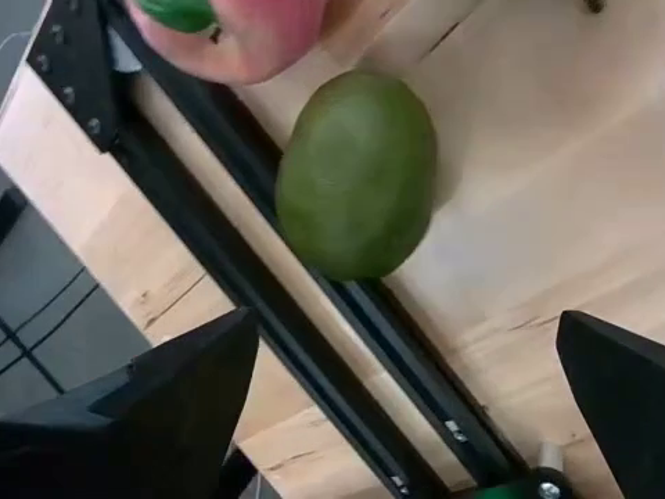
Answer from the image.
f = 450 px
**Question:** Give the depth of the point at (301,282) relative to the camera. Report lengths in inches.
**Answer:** about 9.8in

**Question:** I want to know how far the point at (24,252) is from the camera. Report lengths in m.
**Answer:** about 1.930m

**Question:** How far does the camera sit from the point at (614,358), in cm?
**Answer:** about 8.0cm

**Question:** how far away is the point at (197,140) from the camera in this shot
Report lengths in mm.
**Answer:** about 244mm

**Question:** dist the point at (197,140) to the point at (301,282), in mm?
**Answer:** about 92mm

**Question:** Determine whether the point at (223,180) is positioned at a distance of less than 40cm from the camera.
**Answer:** yes

